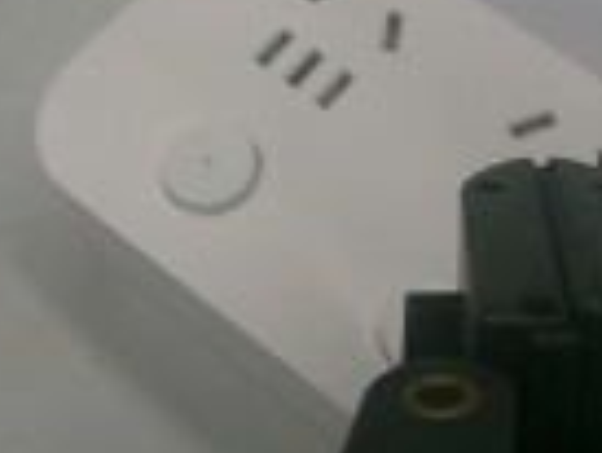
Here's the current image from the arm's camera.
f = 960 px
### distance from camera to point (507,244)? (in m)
The image puts point (507,244) at a depth of 0.087m.

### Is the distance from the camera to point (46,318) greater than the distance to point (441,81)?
Yes.

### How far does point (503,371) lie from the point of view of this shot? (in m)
Looking through the camera, point (503,371) is about 0.075m away.

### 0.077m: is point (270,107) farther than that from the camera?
Yes.

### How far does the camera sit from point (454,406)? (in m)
Measured from the camera, point (454,406) is 0.071m away.

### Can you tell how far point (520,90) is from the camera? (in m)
Point (520,90) has a depth from the camera of 0.151m.

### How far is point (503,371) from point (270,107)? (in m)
Point (503,371) and point (270,107) are 0.087m apart.

